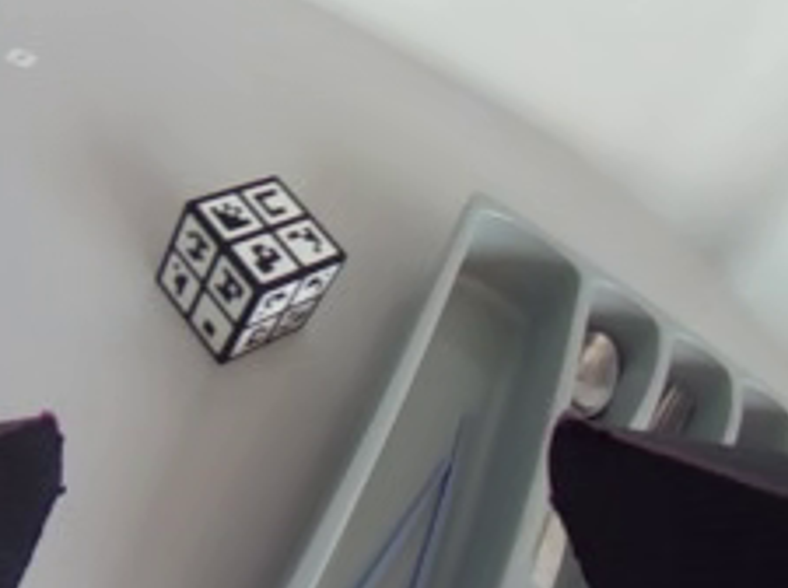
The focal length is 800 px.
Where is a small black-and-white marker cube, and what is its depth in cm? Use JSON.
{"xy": [250, 267], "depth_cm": 36.3}
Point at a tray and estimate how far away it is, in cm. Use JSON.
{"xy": [499, 376], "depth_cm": 46.6}
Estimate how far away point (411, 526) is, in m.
0.369
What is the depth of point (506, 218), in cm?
47.6
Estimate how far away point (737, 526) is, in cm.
6.8
